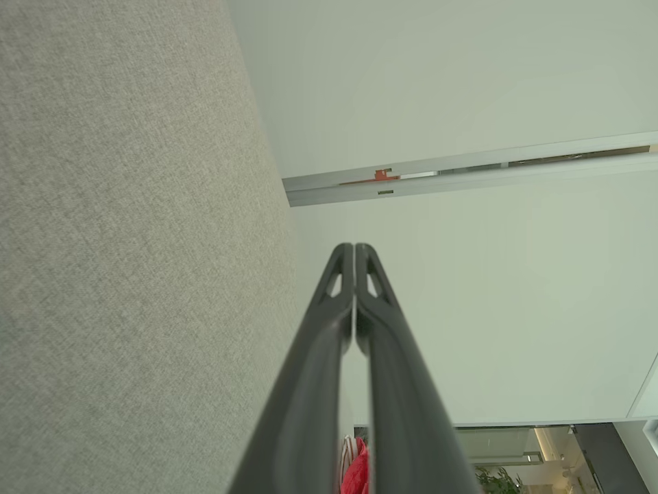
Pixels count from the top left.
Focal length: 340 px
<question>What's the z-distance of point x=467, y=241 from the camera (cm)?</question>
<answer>79.4 centimeters</answer>
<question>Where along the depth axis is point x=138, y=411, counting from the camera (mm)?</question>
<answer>181 millimeters</answer>
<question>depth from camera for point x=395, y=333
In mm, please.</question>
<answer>70 millimeters</answer>
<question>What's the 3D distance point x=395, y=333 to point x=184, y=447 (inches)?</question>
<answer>8.1 inches</answer>
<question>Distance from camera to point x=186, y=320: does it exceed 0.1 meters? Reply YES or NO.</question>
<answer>YES</answer>
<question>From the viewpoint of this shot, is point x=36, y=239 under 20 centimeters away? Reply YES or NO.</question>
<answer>YES</answer>
